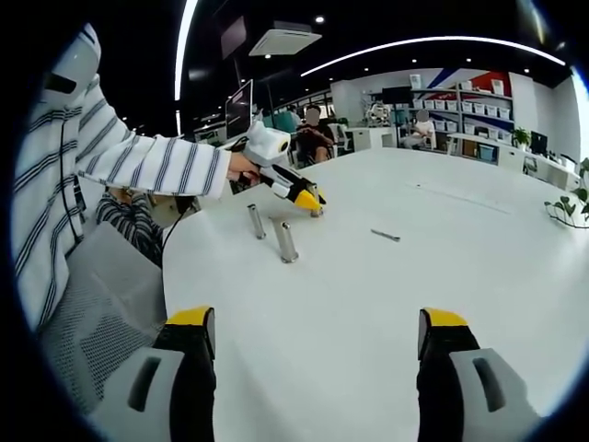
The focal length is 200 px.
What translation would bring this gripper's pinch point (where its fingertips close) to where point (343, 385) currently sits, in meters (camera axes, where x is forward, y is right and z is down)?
(-0.010, 0.025, 0.065)

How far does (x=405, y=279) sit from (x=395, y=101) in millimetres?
3979

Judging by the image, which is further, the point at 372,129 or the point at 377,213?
the point at 372,129

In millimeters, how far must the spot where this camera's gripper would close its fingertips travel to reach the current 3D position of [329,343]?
56

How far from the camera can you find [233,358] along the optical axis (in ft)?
0.485

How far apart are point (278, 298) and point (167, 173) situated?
0.279 m

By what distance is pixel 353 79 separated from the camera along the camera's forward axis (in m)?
4.606

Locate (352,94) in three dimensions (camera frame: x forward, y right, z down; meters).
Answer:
(4.777, 1.343, -3.937)

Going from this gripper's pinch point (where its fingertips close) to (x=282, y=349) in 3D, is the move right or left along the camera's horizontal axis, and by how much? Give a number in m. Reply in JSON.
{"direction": "left", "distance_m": 0.026}

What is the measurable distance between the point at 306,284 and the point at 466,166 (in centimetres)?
81.0

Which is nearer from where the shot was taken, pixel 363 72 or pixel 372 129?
pixel 372 129

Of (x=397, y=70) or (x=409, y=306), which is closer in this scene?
(x=409, y=306)

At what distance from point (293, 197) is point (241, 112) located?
0.616 meters

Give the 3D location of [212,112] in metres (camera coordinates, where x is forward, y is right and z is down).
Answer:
(4.082, -2.504, -2.988)

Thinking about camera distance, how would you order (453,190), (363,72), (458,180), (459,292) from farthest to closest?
(363,72) > (458,180) > (453,190) > (459,292)

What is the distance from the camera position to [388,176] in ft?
1.793

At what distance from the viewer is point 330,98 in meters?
5.000

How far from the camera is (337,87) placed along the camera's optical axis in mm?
4801

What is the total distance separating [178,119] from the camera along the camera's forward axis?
141.75 inches

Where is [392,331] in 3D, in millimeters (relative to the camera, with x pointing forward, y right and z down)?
(151, 80, 98)

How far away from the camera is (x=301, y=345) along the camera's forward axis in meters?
0.157

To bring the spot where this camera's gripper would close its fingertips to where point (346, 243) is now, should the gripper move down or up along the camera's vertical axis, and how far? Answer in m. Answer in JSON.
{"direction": "up", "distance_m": 0.036}

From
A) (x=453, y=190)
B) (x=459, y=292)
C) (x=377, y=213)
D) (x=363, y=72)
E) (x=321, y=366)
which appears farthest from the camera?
(x=363, y=72)

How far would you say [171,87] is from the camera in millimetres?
2444

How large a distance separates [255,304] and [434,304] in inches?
7.91

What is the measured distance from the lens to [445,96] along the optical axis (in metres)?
3.071

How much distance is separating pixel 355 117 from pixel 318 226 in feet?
19.130
